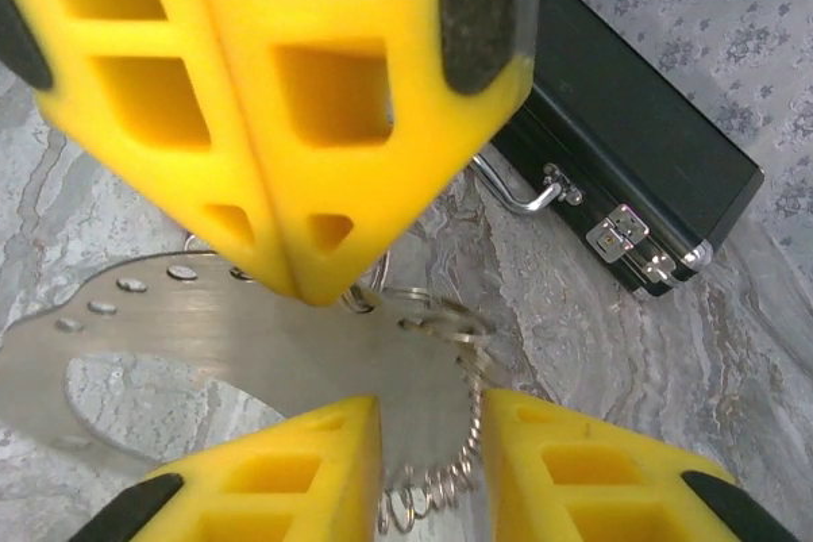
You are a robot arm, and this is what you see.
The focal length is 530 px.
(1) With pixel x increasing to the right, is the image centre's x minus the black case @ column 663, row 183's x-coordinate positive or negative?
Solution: negative
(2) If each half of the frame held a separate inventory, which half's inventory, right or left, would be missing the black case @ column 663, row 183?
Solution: left
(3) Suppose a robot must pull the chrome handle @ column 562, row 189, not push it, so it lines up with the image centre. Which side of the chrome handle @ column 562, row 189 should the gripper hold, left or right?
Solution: left
